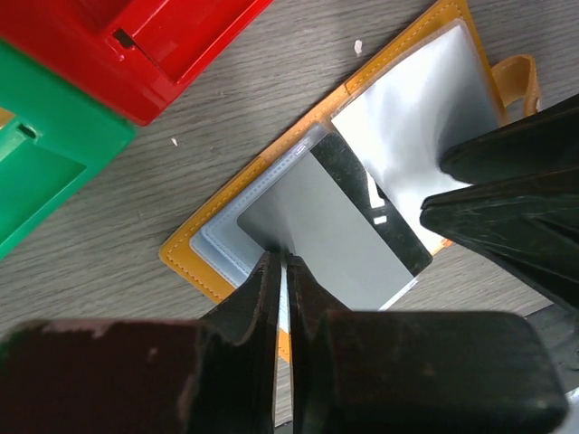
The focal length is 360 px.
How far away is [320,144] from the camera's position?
0.140 metres

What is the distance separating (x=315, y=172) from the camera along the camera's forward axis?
0.143 metres

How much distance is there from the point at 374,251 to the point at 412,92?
2.78 inches

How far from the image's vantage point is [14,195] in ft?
0.287

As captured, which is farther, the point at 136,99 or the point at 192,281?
the point at 192,281

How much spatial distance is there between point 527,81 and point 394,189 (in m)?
0.075

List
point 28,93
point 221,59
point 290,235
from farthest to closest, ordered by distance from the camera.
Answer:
point 290,235
point 221,59
point 28,93

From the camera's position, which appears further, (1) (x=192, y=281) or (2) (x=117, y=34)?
(1) (x=192, y=281)

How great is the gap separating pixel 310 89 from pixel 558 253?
4.12 inches

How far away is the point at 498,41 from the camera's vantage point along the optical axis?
15.6 cm

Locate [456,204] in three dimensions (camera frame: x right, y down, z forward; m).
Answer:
(0.059, -0.005, 0.125)

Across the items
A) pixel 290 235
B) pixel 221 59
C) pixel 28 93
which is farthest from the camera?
pixel 290 235

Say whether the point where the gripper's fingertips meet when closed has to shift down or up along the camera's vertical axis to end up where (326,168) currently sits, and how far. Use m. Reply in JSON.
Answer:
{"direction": "up", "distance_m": 0.039}

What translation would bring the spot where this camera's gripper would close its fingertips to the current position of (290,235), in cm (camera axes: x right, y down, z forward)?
(0.4, -1.1, 0.1)

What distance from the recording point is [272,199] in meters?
0.143

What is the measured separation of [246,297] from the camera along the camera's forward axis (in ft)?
0.311

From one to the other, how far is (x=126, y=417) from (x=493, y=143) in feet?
0.509

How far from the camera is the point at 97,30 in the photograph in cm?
7.1

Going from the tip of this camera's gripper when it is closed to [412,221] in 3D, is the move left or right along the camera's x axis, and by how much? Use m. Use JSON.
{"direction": "right", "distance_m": 0.060}

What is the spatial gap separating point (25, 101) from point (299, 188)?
0.094 m

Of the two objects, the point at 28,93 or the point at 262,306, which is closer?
the point at 28,93

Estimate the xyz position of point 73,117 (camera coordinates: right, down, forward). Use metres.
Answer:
(-0.049, -0.023, 0.079)

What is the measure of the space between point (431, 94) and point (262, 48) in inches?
2.88

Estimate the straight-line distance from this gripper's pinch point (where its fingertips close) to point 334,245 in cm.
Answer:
2.5

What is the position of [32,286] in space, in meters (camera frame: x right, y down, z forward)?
(-0.099, 0.026, 0.135)

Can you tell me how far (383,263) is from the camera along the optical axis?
167mm

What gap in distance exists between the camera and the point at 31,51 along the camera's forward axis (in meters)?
0.063
